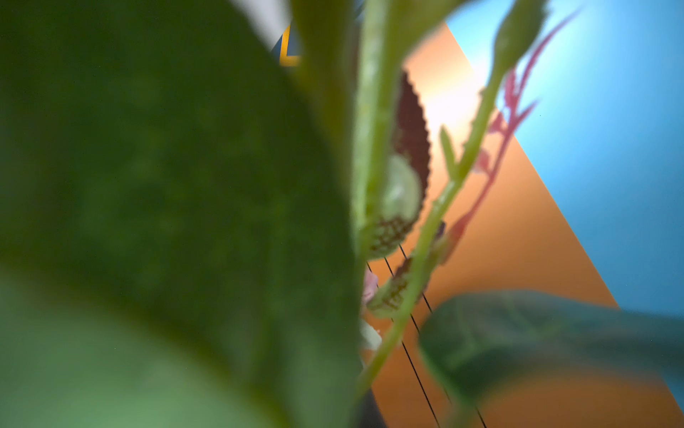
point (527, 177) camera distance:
299 mm
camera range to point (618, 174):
256 mm
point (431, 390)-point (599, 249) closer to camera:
point (599, 249)
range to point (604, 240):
267 mm
